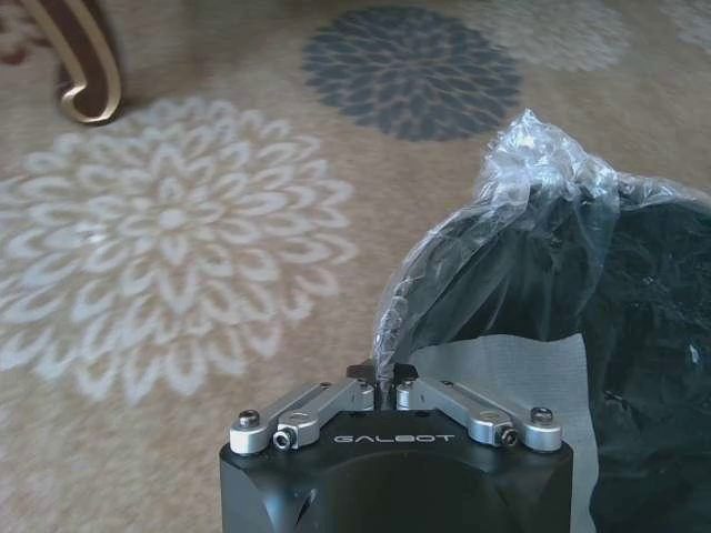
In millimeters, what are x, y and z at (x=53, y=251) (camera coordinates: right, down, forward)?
(-350, -25, 500)

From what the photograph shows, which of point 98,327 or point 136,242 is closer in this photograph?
point 98,327

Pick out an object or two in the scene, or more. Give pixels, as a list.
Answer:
- clear liner bag (522, 189)

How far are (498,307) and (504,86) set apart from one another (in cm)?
64.2

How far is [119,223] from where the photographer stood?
1.729 ft

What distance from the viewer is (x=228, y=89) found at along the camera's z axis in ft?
2.197

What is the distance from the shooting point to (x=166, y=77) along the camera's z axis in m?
0.671

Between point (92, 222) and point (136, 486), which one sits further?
point (92, 222)

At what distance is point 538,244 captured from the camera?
0.711ft

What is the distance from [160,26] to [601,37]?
82.1 centimetres

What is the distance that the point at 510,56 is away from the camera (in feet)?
2.582

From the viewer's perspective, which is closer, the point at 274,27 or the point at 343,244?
the point at 343,244

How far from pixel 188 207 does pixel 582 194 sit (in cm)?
47.0

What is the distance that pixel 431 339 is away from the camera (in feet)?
0.694

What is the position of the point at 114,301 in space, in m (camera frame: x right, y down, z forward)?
(-0.265, 0.031, 0.475)

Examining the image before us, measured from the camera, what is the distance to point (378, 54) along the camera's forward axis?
0.751 metres

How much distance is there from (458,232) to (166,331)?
37.0cm

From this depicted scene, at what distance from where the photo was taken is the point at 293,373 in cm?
45.3
